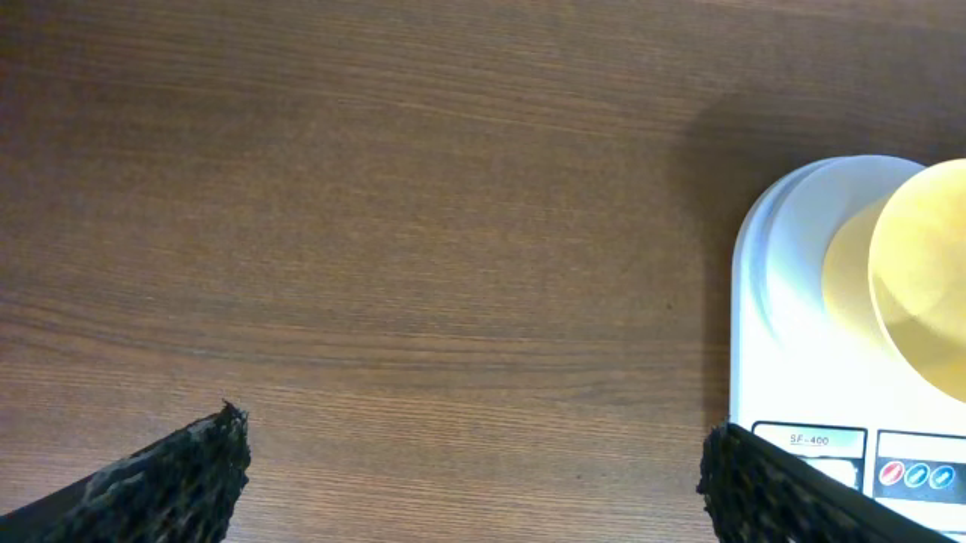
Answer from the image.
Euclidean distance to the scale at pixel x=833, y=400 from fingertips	0.272m
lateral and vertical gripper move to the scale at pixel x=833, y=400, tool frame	0.200m to the right, 0.115m down
